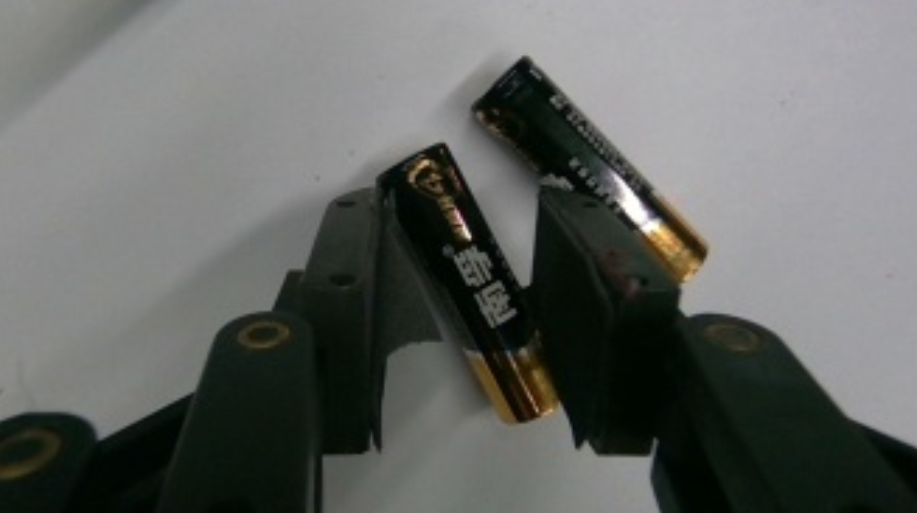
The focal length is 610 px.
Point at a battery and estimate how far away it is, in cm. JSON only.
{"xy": [525, 110], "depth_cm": 10.5}
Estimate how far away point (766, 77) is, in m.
0.127
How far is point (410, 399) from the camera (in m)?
0.110
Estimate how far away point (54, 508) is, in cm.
4.9
